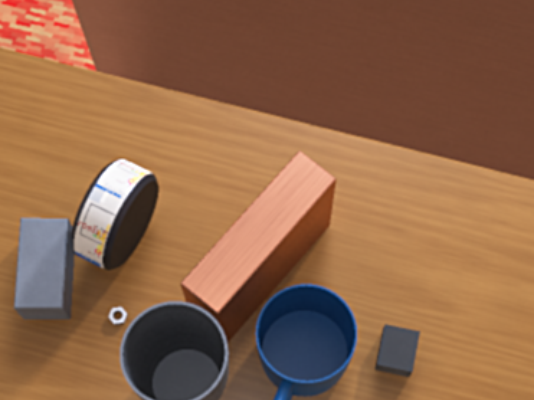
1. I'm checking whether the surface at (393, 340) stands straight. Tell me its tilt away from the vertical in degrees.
about 90 deg
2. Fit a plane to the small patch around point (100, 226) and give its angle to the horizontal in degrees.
about 32 deg
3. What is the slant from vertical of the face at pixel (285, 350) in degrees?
about 90 deg
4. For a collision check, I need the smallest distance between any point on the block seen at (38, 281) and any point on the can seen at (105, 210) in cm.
about 0.7 cm
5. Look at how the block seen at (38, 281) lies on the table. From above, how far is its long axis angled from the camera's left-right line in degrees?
about 90 deg
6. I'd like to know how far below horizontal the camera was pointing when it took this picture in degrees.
about 69 deg
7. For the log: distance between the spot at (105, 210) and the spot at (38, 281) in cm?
about 8.6 cm
